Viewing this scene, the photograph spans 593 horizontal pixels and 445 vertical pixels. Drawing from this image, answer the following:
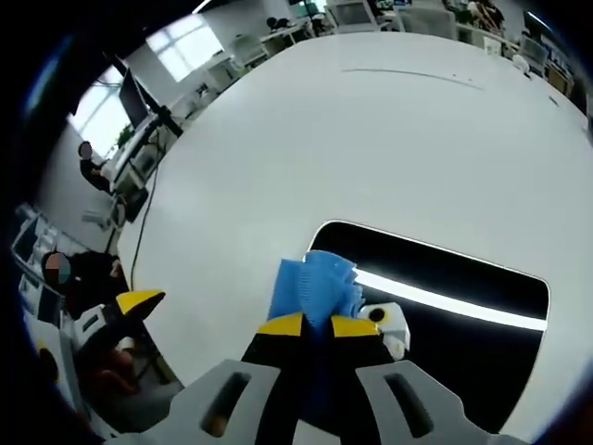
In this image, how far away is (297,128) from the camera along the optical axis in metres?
0.250

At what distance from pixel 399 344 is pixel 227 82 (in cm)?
502.1

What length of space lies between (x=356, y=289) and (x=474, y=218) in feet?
0.401

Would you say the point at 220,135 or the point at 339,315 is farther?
the point at 220,135

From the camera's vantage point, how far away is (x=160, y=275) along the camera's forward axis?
219 mm

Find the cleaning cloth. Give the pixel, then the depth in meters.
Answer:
(315, 289), 0.108 meters

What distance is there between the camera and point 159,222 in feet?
0.925

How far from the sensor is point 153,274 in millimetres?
227

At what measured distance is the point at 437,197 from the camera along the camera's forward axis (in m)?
0.143

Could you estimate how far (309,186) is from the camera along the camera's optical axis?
194 millimetres

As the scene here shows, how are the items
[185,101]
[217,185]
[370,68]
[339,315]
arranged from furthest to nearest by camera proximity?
[185,101] → [370,68] → [217,185] → [339,315]

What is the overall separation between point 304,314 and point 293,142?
0.210 m

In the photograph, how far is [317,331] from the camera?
0.312 ft

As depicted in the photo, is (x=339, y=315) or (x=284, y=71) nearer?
(x=339, y=315)

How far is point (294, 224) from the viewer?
17.9 centimetres

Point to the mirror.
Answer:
[463, 315]

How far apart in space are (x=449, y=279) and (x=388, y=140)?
0.156 metres

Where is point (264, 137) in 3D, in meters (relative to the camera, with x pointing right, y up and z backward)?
(-0.066, 0.134, -0.268)

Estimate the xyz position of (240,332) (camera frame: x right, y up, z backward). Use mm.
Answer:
(-60, -95, -148)
